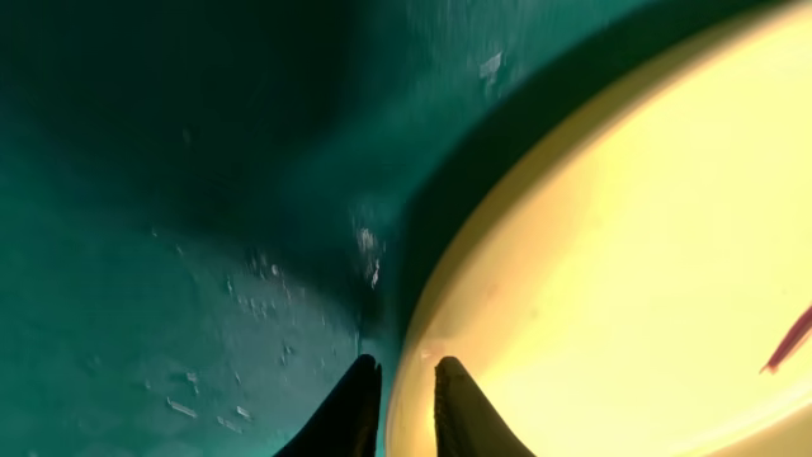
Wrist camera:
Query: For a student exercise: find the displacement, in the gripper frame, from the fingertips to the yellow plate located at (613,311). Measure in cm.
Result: right 5.3 cm, then up 0.7 cm, then forward 1.4 cm
